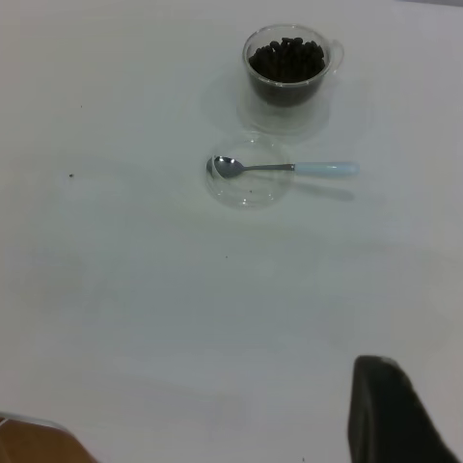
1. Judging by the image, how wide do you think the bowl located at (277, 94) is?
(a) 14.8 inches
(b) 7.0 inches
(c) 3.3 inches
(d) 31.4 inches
c
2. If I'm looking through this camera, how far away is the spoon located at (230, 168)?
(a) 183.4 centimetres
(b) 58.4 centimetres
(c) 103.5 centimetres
b
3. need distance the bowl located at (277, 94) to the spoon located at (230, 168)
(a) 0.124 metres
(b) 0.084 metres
b
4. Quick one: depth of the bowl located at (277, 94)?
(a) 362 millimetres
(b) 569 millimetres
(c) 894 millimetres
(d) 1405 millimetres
b
